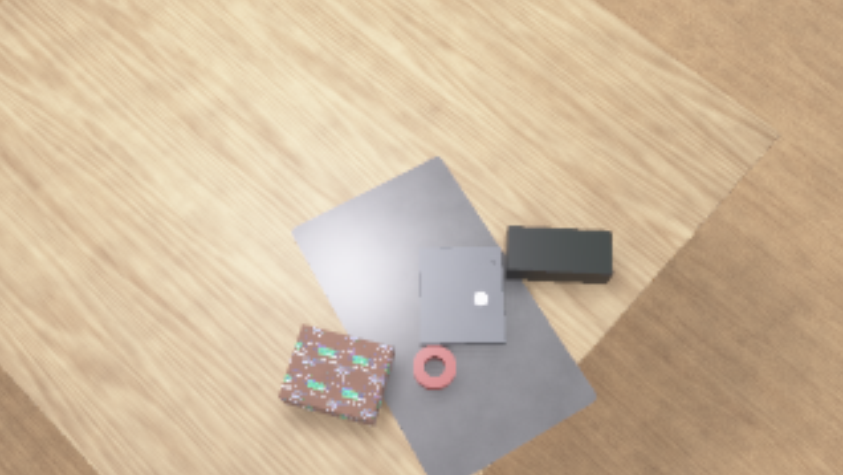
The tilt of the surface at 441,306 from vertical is 90 degrees.
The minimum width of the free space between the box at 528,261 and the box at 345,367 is 207 millimetres.
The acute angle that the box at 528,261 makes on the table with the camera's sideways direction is 3 degrees.
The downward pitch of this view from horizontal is 66 degrees.
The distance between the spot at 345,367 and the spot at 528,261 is 315 millimetres.
